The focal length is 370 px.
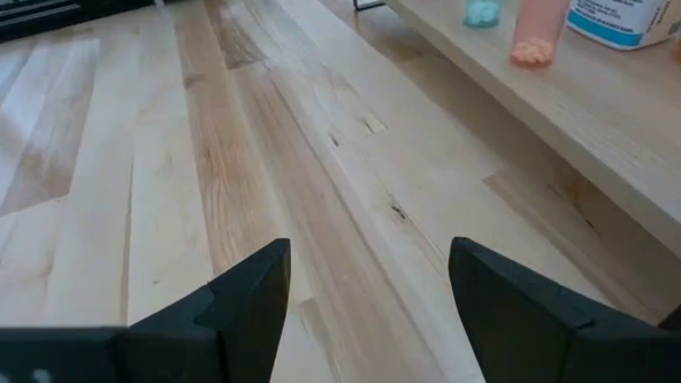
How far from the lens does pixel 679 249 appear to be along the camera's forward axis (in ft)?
0.420

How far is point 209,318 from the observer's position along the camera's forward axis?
0.202ft

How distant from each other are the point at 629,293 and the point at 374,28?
319 millimetres

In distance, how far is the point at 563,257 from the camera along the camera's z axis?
0.172 m

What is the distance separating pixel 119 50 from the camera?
1.415 feet

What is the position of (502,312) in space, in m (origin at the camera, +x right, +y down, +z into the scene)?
(0.033, 0.025, 0.076)

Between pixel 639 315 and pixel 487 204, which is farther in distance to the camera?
pixel 487 204

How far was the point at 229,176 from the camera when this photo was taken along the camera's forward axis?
24.4 cm

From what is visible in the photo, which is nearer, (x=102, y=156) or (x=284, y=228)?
(x=284, y=228)

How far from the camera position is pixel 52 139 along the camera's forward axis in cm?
30.7

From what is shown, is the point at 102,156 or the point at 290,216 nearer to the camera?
the point at 290,216

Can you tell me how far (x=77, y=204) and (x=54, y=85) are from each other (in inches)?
8.76

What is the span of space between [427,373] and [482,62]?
17.0cm

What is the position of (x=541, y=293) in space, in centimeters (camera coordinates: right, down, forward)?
(3.8, 1.9, 6.9)

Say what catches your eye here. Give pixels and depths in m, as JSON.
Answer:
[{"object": "salmon bottle", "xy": [536, 28], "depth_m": 0.194}, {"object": "teal bottle", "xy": [484, 2], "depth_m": 0.236}]

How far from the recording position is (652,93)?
0.175m

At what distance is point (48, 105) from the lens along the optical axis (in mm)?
353

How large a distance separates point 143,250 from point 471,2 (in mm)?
254
